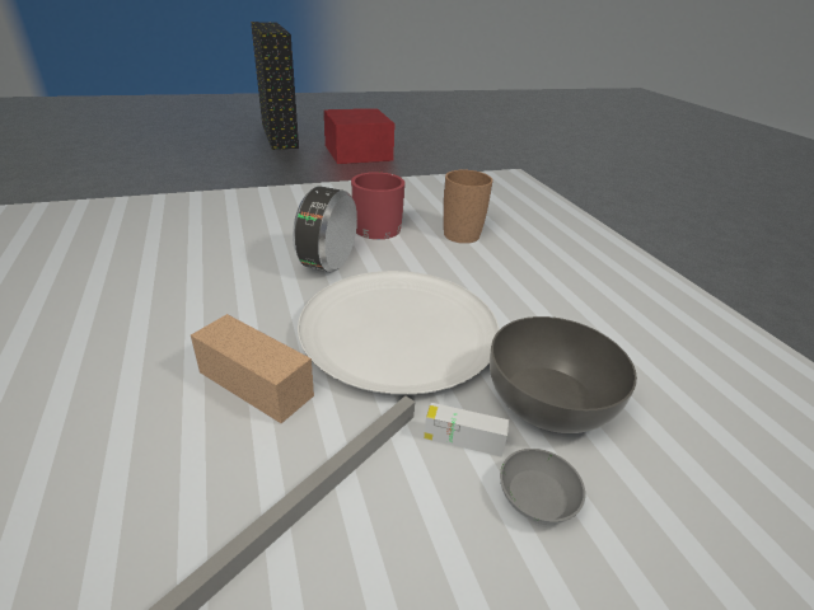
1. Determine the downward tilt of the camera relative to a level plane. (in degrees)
35°
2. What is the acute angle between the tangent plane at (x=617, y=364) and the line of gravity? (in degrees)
7°
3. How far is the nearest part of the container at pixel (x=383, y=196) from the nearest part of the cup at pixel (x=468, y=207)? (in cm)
4.7 cm
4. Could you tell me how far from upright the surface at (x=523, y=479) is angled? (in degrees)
89°
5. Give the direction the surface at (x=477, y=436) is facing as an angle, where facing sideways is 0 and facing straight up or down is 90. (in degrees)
0°
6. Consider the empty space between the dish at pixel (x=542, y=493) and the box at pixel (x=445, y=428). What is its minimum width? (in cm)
0.8 cm
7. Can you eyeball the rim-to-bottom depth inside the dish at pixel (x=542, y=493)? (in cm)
1.2 cm
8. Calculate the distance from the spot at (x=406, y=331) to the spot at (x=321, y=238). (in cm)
12.3 cm
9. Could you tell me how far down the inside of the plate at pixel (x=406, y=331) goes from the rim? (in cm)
1.0 cm
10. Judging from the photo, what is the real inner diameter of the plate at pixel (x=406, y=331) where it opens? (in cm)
17.4 cm
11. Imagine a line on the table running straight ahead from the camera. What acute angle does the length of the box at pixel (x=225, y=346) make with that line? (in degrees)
59°
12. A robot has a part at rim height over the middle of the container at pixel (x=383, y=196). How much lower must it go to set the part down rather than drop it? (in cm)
5.5 cm
